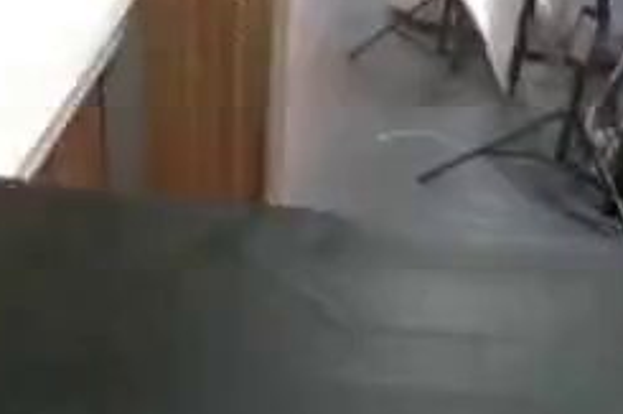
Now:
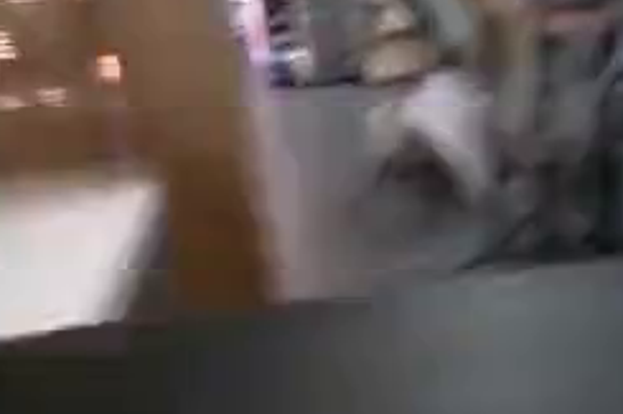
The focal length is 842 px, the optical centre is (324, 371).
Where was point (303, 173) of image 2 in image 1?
[315, 1]
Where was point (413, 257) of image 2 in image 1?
[416, 127]
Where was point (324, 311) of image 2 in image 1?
[379, 239]
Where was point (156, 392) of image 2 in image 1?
[83, 332]
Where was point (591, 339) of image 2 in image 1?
out of view
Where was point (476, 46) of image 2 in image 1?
out of view
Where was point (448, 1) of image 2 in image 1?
out of view
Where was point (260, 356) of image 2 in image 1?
[270, 303]
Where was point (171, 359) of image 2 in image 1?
[122, 268]
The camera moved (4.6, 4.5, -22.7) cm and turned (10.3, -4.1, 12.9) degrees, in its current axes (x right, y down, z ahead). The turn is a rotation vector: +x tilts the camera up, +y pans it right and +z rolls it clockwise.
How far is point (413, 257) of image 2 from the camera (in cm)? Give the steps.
Match in image 1: (416, 127)
Lens distortion: small
Without the rotation = (416, 127) rotated by (-10.3, 4.1, -12.9) degrees = (434, 262)
Shift in x = 434 - 413 = 21 px
Pixels from centre = 434 - 324 = 110 px
Depth = (focal length · move right - pixels from centre · move ahead) / shift = (842 · 4.6 - 110 · (-22.7)) / 21 = (3873.2 - (-2497)) / 21 = 6370.2 / 21 = 303.3 cm
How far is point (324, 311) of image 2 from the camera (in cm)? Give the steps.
Match in image 1: (379, 239)
Lens distortion: small
Without the rotation = (379, 239) rotated by (-10.3, 4.1, -12.9) degrees = (425, 374)
Shift in x = 425 - 324 = 101 px
Pixels from centre = 425 - 324 = 101 px
Depth = (focal length · move right - pixels from centre · move ahead) / shift = (842 · 4.6 - 101 · (-22.7)) / 101 = (3873.2 - (-2292.7)) / 101 = 6165.9 / 101 = 61.0 cm
